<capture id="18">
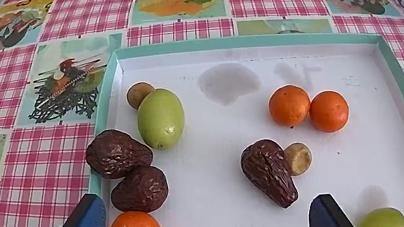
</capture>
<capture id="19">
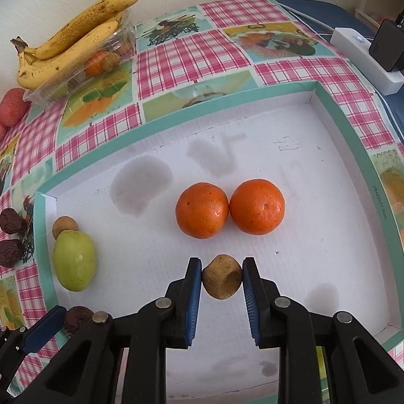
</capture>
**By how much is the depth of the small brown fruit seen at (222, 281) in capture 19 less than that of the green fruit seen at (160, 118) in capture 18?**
5.0 inches

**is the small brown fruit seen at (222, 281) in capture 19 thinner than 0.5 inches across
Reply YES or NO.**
NO

